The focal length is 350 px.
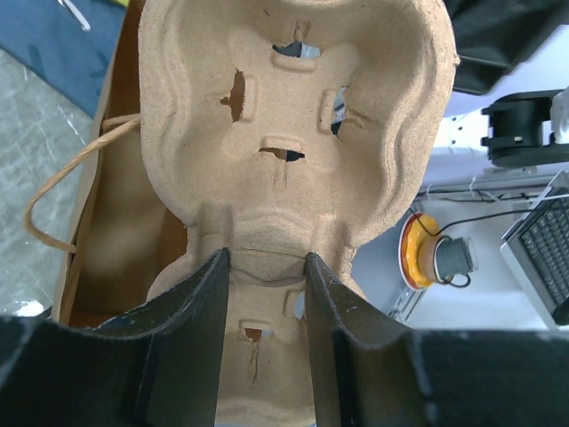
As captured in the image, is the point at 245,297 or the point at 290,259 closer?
the point at 290,259

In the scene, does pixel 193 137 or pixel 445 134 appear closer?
pixel 193 137

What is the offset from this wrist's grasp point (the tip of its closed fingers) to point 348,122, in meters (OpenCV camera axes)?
(0.035, -0.060, 0.007)

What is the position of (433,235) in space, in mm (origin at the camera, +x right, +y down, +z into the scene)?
(403, 52, 930)

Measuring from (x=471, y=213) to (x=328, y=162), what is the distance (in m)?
0.840

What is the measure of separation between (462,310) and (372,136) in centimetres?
109.6

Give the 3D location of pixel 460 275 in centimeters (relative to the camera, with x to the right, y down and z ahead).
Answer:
(47.7, 16.1, 93.3)

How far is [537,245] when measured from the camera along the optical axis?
66.1 cm

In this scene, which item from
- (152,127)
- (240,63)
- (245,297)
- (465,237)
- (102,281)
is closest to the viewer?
(152,127)

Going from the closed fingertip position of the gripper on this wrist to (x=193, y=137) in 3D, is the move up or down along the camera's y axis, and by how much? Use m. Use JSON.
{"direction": "up", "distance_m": 0.047}

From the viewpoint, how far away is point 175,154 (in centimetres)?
12.7

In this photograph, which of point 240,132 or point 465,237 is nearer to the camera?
point 240,132

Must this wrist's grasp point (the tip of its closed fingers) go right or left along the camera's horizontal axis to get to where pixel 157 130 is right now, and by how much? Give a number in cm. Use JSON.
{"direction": "left", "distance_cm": 3.8}

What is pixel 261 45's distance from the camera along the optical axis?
0.473 feet

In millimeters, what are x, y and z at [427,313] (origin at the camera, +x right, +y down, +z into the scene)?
(431, 293, 1038)

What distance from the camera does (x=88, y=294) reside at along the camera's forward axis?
1.502 feet

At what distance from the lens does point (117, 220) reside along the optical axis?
0.485 metres

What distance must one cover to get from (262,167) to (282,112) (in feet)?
0.091

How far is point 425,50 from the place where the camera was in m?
0.113

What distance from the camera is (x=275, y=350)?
20.2 cm

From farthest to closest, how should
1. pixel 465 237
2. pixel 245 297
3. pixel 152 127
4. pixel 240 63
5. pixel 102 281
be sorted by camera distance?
1. pixel 465 237
2. pixel 102 281
3. pixel 245 297
4. pixel 240 63
5. pixel 152 127

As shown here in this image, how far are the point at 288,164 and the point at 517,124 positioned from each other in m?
0.456

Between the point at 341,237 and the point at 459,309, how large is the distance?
42.36 inches

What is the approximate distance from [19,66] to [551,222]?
88.0cm

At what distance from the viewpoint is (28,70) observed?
0.426m

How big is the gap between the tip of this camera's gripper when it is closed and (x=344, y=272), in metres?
0.033

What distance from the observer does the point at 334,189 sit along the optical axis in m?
0.154
